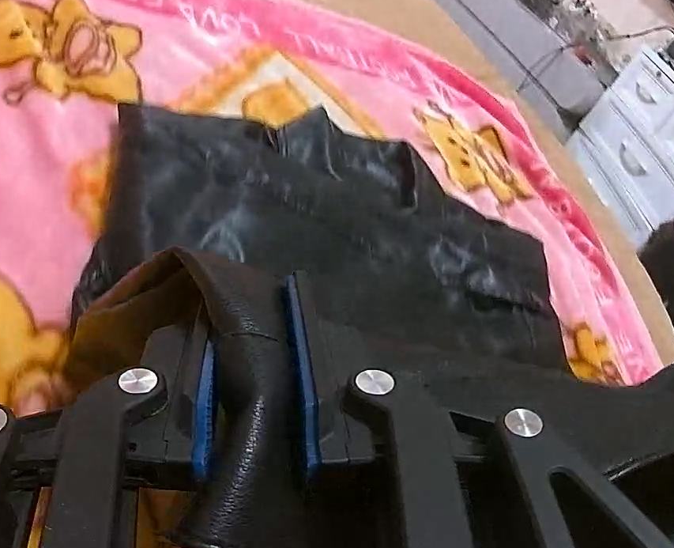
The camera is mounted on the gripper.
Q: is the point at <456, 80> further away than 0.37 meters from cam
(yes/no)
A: yes
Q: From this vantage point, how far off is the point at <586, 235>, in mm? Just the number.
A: 707
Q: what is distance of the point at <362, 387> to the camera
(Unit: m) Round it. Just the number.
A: 0.09
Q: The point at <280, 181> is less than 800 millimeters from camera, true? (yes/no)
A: yes
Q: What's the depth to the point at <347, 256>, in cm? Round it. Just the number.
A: 36
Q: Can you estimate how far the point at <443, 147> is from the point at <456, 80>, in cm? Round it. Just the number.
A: 26
